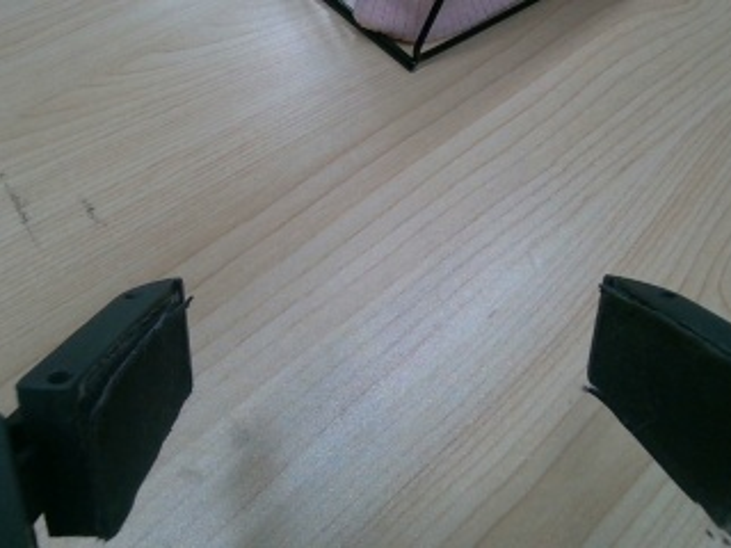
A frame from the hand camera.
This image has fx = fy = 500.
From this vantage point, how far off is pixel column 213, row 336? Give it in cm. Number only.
15
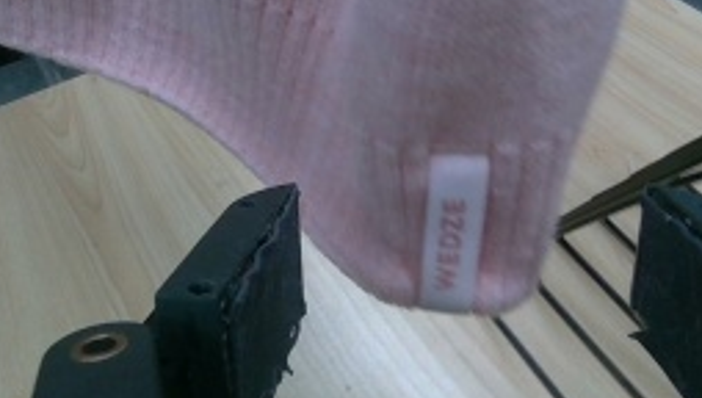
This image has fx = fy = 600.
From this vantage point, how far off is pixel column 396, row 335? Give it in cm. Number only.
32
